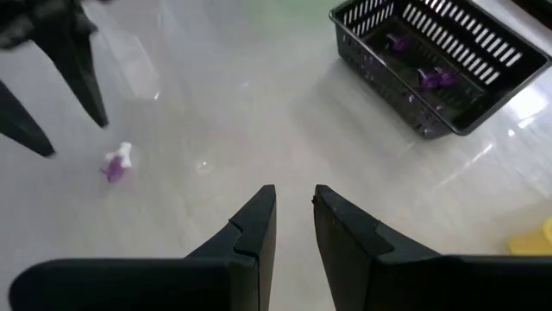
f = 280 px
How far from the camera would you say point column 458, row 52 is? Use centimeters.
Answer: 27.5
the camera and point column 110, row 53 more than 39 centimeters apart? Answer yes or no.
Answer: no
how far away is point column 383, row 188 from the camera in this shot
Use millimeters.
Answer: 246
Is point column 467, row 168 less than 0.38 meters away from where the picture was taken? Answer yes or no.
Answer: yes
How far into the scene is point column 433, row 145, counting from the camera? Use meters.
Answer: 0.259
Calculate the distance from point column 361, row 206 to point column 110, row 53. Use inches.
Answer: 12.2
